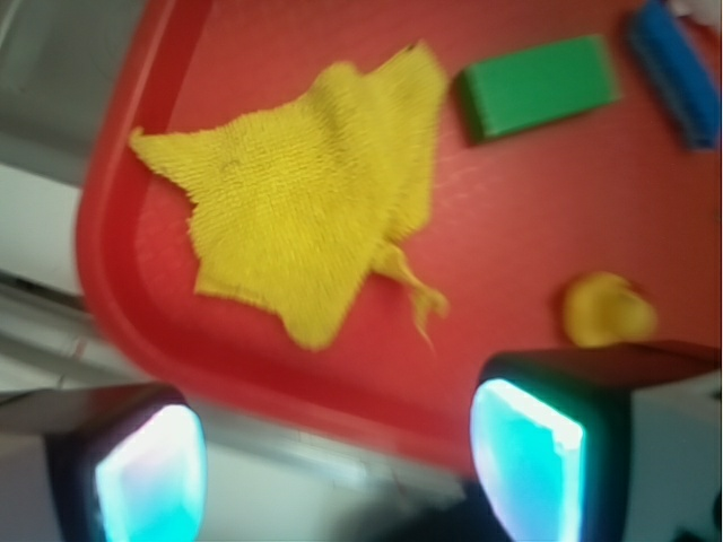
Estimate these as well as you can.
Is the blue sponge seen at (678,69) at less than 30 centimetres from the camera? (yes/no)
yes
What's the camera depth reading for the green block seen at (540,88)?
13.4 centimetres
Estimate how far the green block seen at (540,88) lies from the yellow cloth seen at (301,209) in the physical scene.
10.1 centimetres
